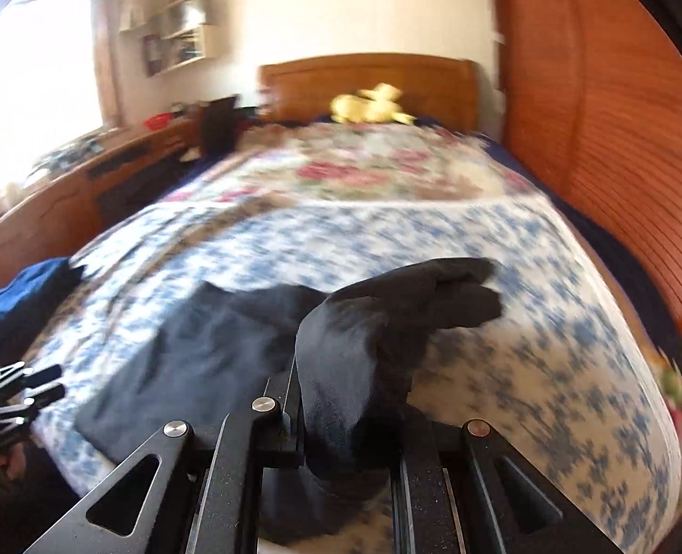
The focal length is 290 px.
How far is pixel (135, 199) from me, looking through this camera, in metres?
1.267 metres

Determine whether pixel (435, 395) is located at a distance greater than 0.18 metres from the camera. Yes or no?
Yes

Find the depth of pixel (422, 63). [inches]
54.4 inches

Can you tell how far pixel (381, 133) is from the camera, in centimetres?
135.6 centimetres

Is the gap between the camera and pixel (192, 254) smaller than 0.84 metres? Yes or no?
Yes

